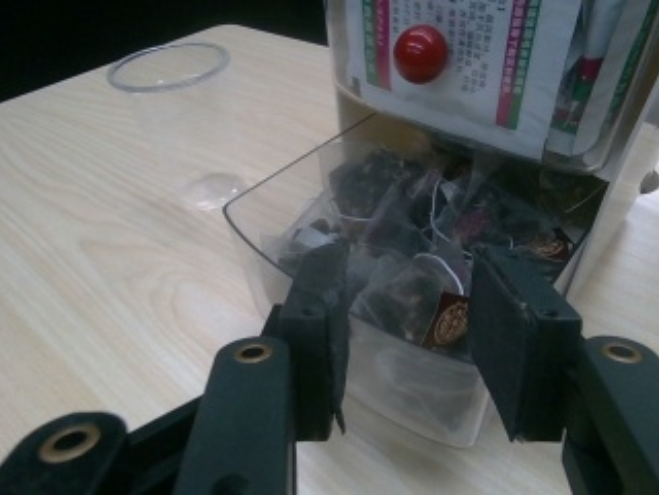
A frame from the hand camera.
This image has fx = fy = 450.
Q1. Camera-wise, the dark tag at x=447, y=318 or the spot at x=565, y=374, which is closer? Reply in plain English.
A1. The spot at x=565, y=374 is the nearer one.

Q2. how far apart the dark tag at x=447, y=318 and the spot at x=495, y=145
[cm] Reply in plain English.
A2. About 6.3 cm.

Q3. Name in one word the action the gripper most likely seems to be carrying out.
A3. Grasping

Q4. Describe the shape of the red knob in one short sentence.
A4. The red knob is round, like a small ball.

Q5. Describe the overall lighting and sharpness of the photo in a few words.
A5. Dim and slightly soft.

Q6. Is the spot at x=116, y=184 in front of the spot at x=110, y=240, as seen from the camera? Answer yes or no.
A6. No

